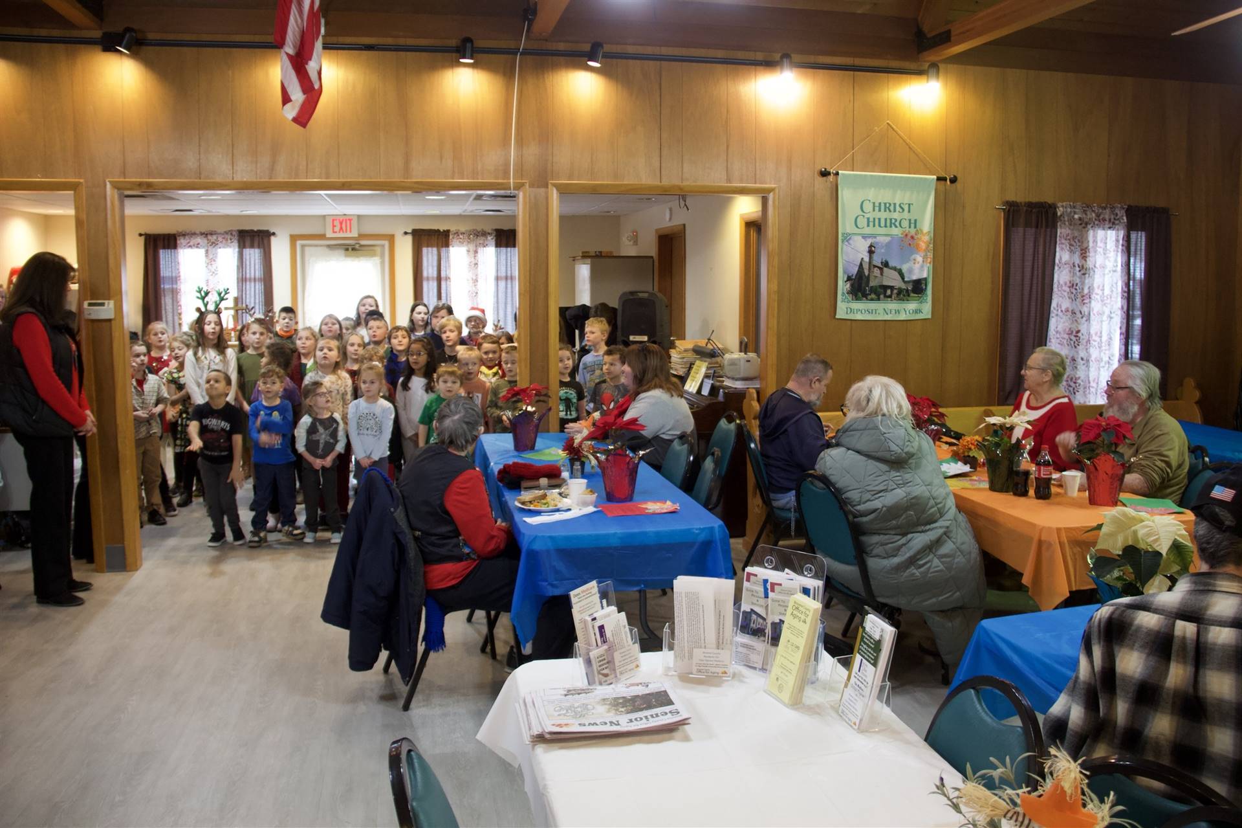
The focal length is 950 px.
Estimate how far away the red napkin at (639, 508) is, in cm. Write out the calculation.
Edge pixels: (600, 509), (679, 505)
Actual span ≈ 30.1 cm
Span in pixels = √((679 - 600)² + (509 - 505)²) = 79 px
Depth = focal length × actual span / span in pixels = 950 × 30.1 / 79 = 362.0 cm
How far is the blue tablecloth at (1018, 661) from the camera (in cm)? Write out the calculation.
Edge pixels: (953, 687), (1100, 606)
Actual span ≈ 43.8 cm
Span in pixels = √((1100 - 953)² + (687 - 606)²) = 168 px
Depth = focal length × actual span / span in pixels = 950 × 43.8 / 168 = 247.7 cm
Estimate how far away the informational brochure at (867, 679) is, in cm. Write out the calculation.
Edge pixels: (884, 619), (853, 728)
Actual span ≈ 22.9 cm
Span in pixels = √((884 - 853)² + (728 - 619)²) = 113 px
Depth = focal length × actual span / span in pixels = 950 × 22.9 / 113 = 192.5 cm
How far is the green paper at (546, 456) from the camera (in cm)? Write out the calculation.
Edge pixels: (521, 454), (565, 454)
Actual span ≈ 22.4 cm
Span in pixels = 565 - 521 = 44 px
Depth = focal length × actual span / span in pixels = 950 × 22.4 / 44 = 483.6 cm
